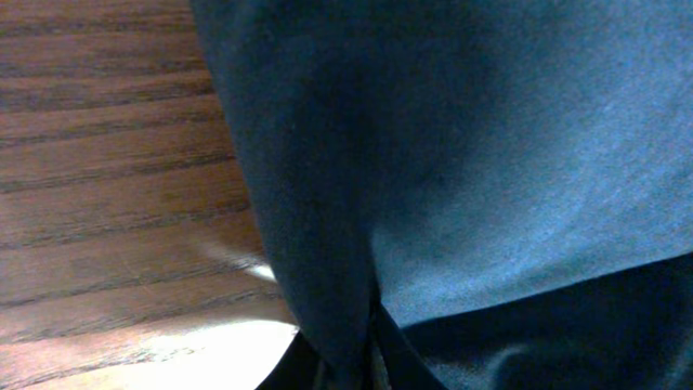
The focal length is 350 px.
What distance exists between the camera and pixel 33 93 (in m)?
0.062

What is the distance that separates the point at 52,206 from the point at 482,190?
0.096m

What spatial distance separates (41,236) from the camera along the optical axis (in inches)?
2.74

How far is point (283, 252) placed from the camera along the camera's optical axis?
8.3cm

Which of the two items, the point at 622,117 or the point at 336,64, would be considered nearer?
the point at 336,64

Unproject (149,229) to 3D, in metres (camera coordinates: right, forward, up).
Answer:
(-0.043, 0.076, -0.007)

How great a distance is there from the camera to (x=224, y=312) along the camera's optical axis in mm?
89

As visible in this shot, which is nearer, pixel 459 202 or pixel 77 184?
pixel 77 184

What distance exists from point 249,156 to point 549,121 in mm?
75

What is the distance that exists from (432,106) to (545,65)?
0.096 feet

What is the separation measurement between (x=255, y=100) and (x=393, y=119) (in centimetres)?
3.1

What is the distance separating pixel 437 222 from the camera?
9.4 centimetres

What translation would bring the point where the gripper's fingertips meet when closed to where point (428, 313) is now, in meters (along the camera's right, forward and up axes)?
(0.025, 0.011, -0.002)

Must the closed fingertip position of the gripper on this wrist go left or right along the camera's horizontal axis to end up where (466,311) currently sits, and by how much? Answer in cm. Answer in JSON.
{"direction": "right", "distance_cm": 3.8}

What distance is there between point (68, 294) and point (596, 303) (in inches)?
6.46

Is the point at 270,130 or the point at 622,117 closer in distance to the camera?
the point at 270,130

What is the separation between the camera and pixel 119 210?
0.073 metres

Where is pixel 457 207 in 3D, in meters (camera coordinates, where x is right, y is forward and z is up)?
(0.028, 0.093, -0.003)

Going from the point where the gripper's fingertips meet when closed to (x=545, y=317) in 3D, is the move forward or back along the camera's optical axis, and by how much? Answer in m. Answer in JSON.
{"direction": "forward", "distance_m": 0.029}

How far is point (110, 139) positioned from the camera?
0.068 m

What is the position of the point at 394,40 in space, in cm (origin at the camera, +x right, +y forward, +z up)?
(0.9, 7.2, 3.2)

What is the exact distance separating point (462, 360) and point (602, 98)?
0.297ft

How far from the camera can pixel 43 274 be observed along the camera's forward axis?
72mm

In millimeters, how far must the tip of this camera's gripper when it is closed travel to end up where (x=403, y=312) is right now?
18

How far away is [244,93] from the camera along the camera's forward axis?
70 mm
